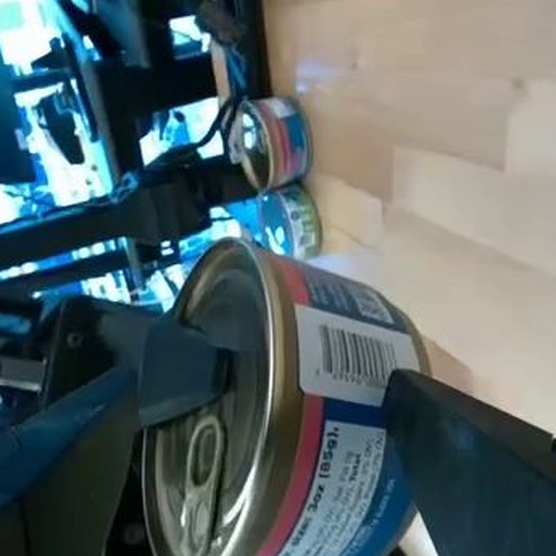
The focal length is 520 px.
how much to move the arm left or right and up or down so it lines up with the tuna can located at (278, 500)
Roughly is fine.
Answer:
Just 0 cm to the right and 2 cm down.
